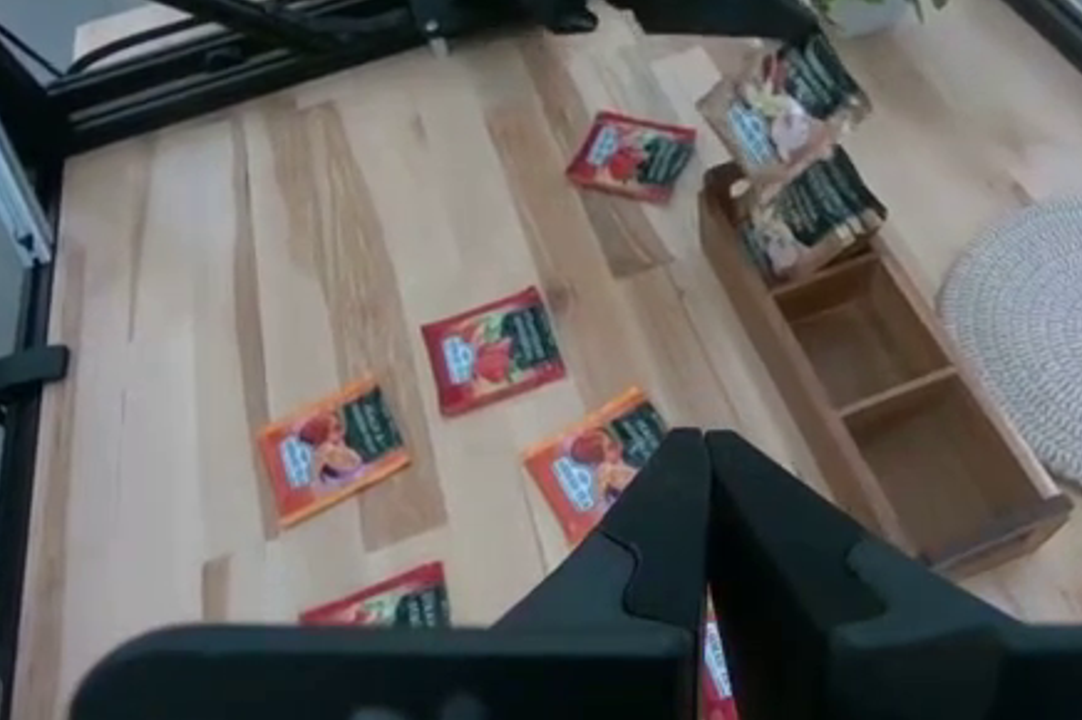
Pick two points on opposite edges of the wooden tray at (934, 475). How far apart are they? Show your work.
Physical size ≈ 8.6 cm
Edge pixels: (794, 416), (933, 316)
Size in pixels = √((933 − 794)² + (416 − 316)²) = 171 px
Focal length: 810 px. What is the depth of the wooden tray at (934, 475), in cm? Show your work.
Distance = focal length × physical size / size in pixels = 810 × 8.6 / 171 = 40.7 cm
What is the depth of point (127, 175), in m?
0.605
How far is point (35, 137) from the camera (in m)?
0.604
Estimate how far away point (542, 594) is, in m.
0.064
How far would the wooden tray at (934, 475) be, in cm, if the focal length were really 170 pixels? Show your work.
Distance = focal length × physical size / size in pixels = 170 × 8.6 / 171 = 8.5 cm
